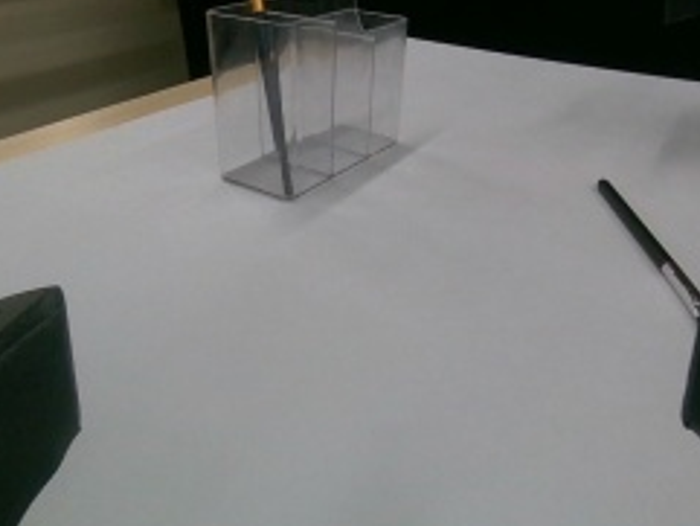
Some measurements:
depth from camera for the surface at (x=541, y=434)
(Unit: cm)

It's about 22.2 centimetres away.

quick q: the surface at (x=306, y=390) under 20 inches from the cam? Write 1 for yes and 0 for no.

1

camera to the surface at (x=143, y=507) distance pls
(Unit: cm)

18.9 centimetres, roughly.

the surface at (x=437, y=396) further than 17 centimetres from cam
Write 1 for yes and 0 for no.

1

